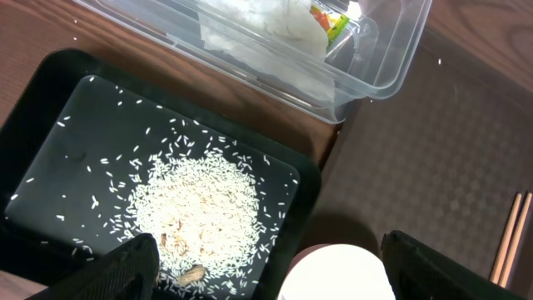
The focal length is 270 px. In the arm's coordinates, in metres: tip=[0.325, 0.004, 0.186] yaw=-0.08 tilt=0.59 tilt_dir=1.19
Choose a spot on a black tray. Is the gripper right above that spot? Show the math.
Black tray: pixel (78, 87)
Where the gripper would land: (230, 201)
Error right in the image: about -0.155 m
Error up in the image: about 0.113 m
Image right, in the arm's axes = (cos(yaw), sin(yaw)) = (cos(-0.08), sin(-0.08)) = (0.997, -0.080)
Image up, in the arm's axes = (-sin(yaw), cos(yaw)) = (0.080, 0.997)
Move = error right * image right + error up * image up = -0.155 * (0.997, -0.080) + 0.113 * (0.080, 0.997) = (-0.145, 0.125) m
New position = tip + move = (0.325, 0.004) + (-0.145, 0.125) = (0.180, 0.129) m
Distance to move = sqrt((-0.145)^2 + 0.125^2) = 0.191 m
Lined up (within 0.02 m)? 0.191 >= 0.02, so no
